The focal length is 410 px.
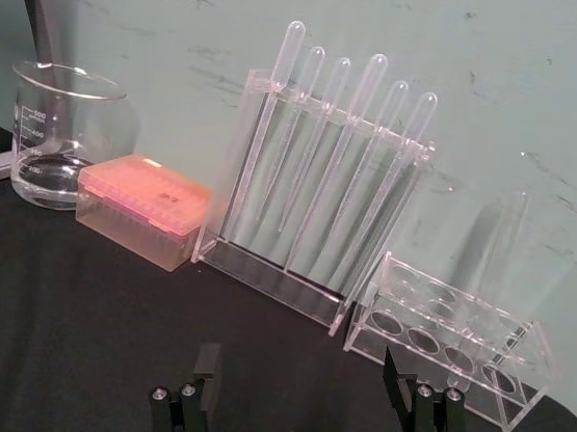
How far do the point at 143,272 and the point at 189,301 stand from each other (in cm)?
5.0

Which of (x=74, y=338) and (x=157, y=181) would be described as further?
(x=157, y=181)

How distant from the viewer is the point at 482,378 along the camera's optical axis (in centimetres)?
36.0

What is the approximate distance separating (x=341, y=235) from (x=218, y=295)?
0.451 feet

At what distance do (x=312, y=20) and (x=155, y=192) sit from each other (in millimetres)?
210

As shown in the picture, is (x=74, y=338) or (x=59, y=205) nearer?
(x=74, y=338)

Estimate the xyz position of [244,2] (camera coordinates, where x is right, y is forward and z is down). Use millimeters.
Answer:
(-39, 371, -192)

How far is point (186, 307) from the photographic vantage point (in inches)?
13.31

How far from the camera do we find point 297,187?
41.4 centimetres

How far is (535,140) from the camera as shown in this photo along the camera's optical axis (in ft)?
1.11

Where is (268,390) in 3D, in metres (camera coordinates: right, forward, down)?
(-0.014, 0.293, 0.127)

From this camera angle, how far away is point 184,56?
404 mm

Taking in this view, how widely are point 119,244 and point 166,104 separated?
0.15 metres

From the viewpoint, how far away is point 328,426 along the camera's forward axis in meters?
0.28

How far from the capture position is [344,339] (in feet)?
1.23

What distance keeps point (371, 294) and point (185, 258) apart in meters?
0.18

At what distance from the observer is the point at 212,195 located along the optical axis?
16.00 inches

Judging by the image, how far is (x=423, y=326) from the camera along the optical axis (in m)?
0.38

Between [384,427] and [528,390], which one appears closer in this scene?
[384,427]

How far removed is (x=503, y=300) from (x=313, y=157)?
22.9 centimetres

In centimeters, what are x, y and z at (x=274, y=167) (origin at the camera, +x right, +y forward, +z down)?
(-1.4, 41.4, -4.8)
